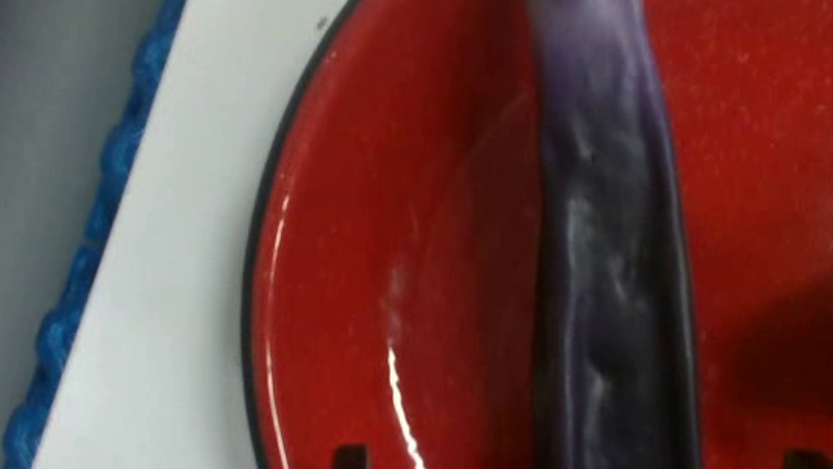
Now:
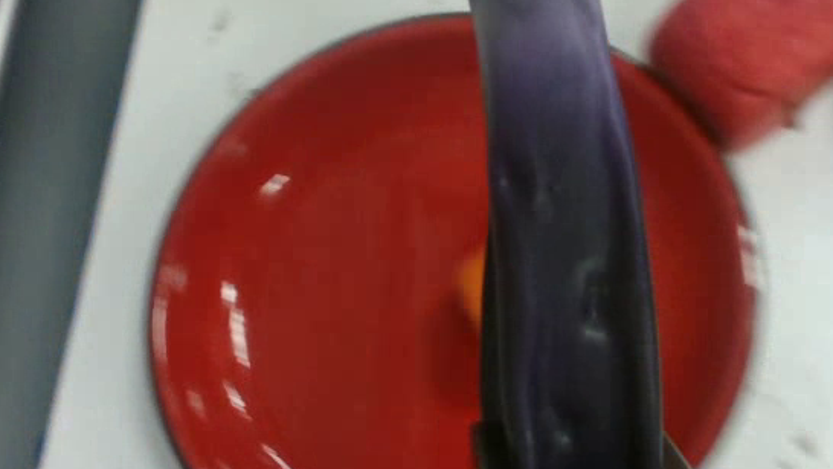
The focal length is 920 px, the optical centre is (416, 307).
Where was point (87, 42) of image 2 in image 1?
out of view
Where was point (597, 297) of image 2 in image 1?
moved
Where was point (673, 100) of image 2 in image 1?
out of view
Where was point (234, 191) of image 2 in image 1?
[416, 63]
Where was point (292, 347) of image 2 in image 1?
[465, 345]
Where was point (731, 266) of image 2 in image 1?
out of view
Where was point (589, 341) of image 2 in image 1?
moved
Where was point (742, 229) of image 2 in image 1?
out of view
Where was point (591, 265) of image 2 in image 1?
moved
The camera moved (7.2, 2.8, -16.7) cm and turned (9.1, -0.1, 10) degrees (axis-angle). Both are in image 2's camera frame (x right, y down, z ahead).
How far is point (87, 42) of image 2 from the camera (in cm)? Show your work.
Match in image 1: out of view, so can't triangulate
Estimated depth ≈ 47.5 cm
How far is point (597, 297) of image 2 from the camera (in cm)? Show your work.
Match in image 1: it moved, so can't triangulate
Estimated depth ≈ 14.8 cm
